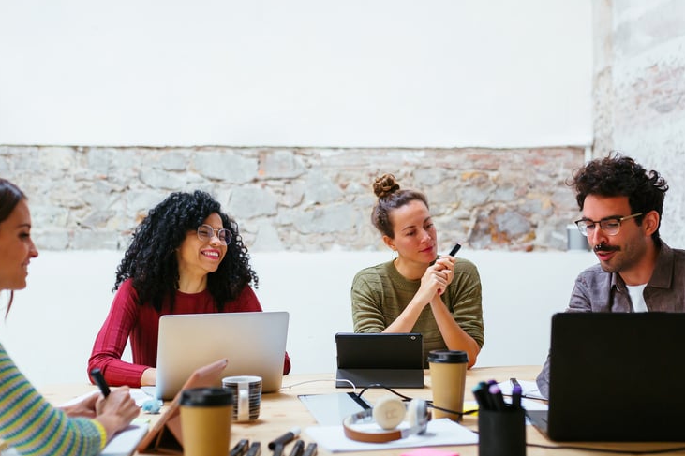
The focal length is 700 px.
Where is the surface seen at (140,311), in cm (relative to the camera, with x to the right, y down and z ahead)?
(-72, 30, 250)

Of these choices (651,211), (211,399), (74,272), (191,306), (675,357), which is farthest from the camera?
(74,272)

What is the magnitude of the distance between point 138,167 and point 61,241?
0.56 metres

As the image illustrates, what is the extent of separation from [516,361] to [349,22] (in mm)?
2108

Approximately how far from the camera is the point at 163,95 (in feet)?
12.6

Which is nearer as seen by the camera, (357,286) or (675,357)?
(675,357)

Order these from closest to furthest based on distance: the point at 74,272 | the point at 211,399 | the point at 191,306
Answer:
the point at 211,399 → the point at 191,306 → the point at 74,272

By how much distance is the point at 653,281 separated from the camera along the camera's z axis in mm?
2117

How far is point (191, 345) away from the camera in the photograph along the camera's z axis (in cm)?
182

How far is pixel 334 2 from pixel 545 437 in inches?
121

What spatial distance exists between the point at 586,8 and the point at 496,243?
1.49m

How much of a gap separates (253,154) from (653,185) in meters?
2.23

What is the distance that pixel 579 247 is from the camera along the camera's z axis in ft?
12.8

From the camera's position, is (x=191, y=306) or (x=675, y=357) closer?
(x=675, y=357)

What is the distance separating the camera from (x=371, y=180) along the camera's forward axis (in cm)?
393

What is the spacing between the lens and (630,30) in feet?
12.4

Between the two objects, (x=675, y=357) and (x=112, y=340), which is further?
(x=112, y=340)

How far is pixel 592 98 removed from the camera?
13.4 ft

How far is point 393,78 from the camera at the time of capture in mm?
3988

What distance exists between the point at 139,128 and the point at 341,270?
1336mm

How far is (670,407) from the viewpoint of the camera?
4.56 ft

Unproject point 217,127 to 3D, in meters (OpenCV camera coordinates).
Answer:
(-0.68, -0.55, 3.86)

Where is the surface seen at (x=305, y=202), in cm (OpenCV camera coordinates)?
(-21, -14, 390)
